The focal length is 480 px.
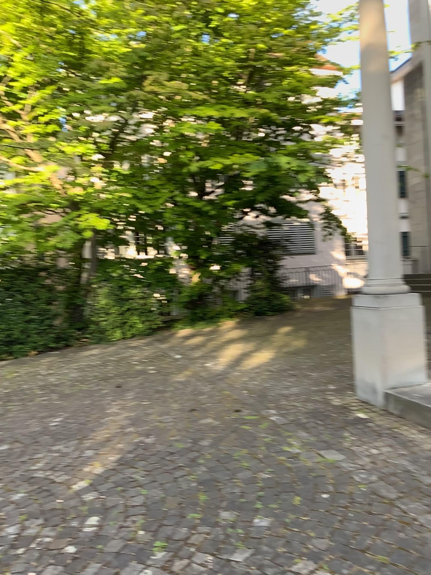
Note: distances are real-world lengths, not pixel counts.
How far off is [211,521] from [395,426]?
1685 millimetres

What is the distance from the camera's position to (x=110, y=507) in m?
2.61

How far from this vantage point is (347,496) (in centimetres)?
246

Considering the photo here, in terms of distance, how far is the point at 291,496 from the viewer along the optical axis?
2521 mm

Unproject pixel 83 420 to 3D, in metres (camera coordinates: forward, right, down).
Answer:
(4.39, -1.21, 1.28)

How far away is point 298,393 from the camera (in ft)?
14.6

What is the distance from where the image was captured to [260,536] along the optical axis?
2195 millimetres

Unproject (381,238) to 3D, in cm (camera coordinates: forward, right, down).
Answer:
(398, 139, -36)

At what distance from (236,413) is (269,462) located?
1.07 meters

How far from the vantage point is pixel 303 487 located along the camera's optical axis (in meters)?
2.61

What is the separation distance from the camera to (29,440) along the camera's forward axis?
4.05 metres

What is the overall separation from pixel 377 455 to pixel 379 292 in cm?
151

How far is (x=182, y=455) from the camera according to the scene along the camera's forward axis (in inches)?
126

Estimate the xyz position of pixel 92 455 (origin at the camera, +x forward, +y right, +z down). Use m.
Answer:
(3.41, -0.88, 1.25)

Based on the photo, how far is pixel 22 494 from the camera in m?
2.91

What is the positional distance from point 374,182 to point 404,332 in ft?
4.17
